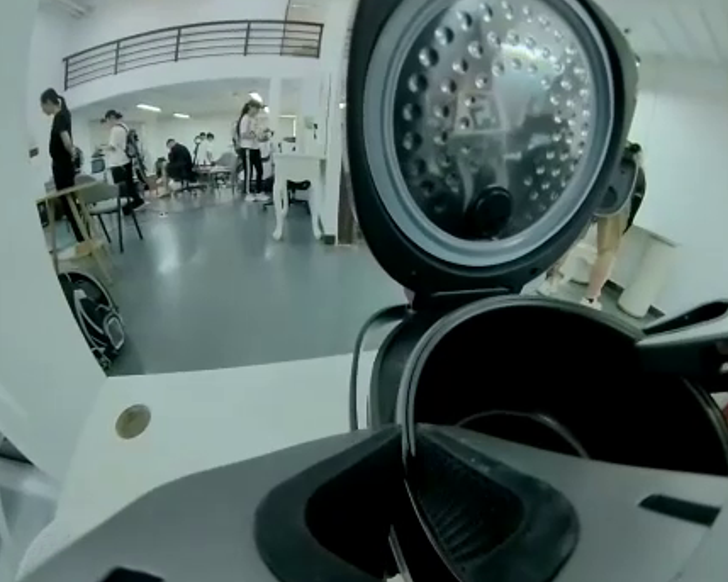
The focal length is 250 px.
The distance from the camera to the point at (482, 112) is 14.2 cm.
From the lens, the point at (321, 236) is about 244.1 cm away.
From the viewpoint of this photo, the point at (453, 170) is 16.4 cm away.
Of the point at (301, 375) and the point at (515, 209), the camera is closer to the point at (515, 209).
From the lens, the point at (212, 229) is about 263.4 cm away.
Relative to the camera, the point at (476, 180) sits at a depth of 17.2 cm.
